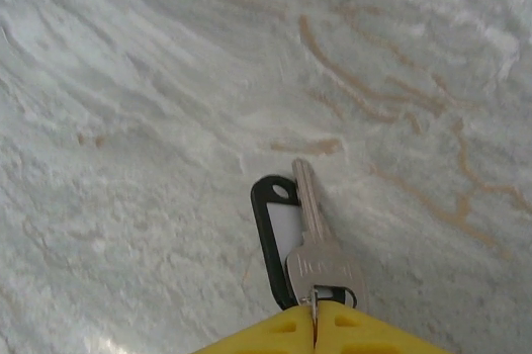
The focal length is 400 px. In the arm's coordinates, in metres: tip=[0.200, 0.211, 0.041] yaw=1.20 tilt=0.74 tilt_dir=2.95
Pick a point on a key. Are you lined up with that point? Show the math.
Key: pixel (316, 240)
Spot straight below the gripper: (328, 317)
Gap right in the image: about -0.001 m
Gap up in the image: about 0.023 m
Image right, in the arm's axes = (cos(yaw), sin(yaw)) = (cos(1.20), sin(1.20)) = (0.362, 0.932)
Image up, in the arm's axes = (-sin(yaw), cos(yaw)) = (-0.932, 0.362)
Move = gap right * image right + gap up * image up = -0.001 * (0.362, 0.932) + 0.023 * (-0.932, 0.362) = (-0.022, 0.007) m
Goal = tip + move = (0.200, 0.211) + (-0.022, 0.007) = (0.178, 0.218) m
Distance to move = sqrt((-0.022)^2 + 0.007^2) = 0.023 m
Lined up (within 0.02 m)? 0.023 >= 0.02, so no
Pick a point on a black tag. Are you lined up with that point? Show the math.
Black tag: pixel (271, 231)
Spot straight below the gripper: (328, 317)
Gap right in the image: about -0.014 m
Gap up in the image: about 0.026 m
Image right, in the arm's axes = (cos(yaw), sin(yaw)) = (cos(1.20), sin(1.20)) = (0.362, 0.932)
Image up, in the arm's axes = (-sin(yaw), cos(yaw)) = (-0.932, 0.362)
Move = gap right * image right + gap up * image up = -0.014 * (0.362, 0.932) + 0.026 * (-0.932, 0.362) = (-0.029, -0.004) m
Goal = tip + move = (0.200, 0.211) + (-0.029, -0.004) = (0.171, 0.207) m
Distance to move = sqrt((-0.029)^2 + (-0.004)^2) = 0.029 m
Lined up (within 0.02 m)? 0.029 >= 0.02, so no
